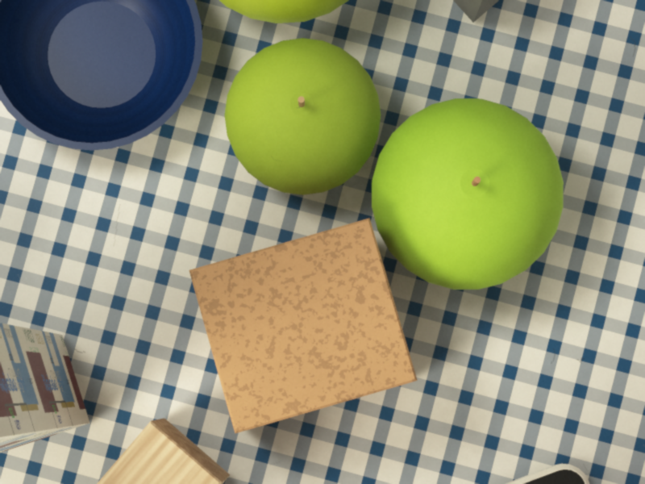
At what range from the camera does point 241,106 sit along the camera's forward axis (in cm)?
63.3

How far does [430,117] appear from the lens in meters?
0.625

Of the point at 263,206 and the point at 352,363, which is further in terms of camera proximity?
the point at 263,206

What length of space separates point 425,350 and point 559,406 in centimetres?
6.0

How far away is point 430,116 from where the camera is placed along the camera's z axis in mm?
626

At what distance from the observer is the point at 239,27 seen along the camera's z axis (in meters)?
0.686

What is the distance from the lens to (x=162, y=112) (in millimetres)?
658

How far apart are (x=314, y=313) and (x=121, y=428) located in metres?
0.115

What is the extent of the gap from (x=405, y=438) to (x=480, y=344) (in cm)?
5.0

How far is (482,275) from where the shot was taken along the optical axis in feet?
2.045

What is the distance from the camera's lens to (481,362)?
0.673m

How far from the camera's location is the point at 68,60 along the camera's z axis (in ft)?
2.233

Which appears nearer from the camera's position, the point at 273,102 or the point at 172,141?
the point at 273,102

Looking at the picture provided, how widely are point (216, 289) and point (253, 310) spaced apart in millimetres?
16

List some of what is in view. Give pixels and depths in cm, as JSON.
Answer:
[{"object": "bowl", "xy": [97, 67], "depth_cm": 68.0}]

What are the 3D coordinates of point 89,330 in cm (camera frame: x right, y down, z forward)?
(-9.8, 3.7, 67.4)

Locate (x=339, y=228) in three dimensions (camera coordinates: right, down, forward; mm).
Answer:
(6, -5, 610)
